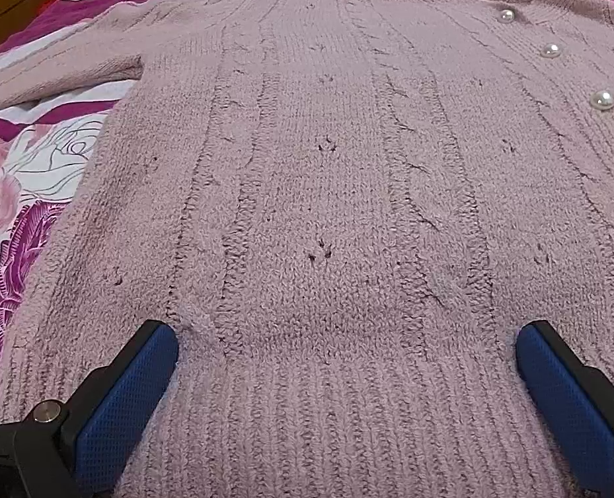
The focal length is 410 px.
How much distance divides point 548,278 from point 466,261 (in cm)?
2.5

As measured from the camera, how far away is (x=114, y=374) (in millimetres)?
76

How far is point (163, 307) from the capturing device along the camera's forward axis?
10.4 centimetres

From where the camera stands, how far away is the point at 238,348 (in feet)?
0.316

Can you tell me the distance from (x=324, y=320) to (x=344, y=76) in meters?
0.119

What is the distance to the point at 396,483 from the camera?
73mm

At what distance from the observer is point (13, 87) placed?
240 millimetres

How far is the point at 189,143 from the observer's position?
0.484 ft

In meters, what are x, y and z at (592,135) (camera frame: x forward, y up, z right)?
(0.135, 0.046, 0.120)

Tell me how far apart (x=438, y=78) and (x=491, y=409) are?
14.4 centimetres

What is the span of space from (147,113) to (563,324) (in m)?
0.171

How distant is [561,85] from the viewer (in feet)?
0.525

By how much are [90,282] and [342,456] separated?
0.084 metres

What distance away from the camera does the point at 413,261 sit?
0.107 meters

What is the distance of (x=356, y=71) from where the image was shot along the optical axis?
173 millimetres

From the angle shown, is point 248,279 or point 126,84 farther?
point 126,84

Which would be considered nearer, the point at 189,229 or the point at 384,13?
the point at 189,229

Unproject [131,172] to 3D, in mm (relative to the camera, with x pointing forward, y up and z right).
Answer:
(138, 27, -65)

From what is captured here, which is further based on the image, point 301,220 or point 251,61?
point 251,61

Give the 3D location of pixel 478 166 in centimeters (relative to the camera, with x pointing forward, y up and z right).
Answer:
(12.8, 2.8, 5.9)

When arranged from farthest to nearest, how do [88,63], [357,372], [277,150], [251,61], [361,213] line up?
[88,63] > [251,61] > [277,150] > [361,213] > [357,372]

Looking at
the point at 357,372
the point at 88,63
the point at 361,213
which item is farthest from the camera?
the point at 88,63

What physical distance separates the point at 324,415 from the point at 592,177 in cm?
12.3
